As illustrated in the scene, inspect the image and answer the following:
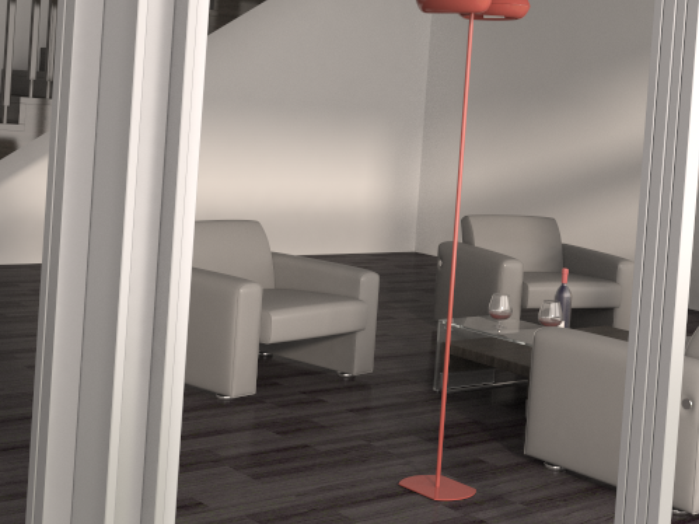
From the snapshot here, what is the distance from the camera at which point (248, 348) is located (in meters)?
5.60

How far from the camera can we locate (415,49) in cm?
1132

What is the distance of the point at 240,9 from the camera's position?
9.00 m

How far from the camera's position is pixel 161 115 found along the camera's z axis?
7.52 ft

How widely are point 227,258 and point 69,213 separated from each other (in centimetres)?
397

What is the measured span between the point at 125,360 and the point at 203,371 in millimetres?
3378

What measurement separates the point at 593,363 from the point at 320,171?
21.2 ft

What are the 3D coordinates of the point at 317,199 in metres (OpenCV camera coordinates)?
(-0.28, -0.55, 10.90)

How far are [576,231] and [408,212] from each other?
2.01 m

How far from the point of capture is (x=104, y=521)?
230cm

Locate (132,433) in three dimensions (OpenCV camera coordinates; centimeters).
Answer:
(-39, 31, 236)

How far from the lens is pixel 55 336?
232 cm

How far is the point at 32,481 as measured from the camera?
7.87 ft

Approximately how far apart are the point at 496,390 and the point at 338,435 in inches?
48.5

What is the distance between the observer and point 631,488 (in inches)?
136

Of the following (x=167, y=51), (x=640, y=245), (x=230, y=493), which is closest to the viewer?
(x=167, y=51)

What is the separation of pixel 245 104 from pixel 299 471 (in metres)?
6.04

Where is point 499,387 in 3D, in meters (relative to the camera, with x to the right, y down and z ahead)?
(0.75, 0.62, 6.22)

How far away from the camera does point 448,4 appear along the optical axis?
13.7 feet

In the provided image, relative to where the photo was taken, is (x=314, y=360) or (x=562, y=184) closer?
(x=314, y=360)

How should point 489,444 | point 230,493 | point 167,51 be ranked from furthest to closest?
point 489,444 → point 230,493 → point 167,51

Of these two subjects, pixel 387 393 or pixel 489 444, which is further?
pixel 387 393

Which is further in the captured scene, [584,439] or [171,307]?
[584,439]
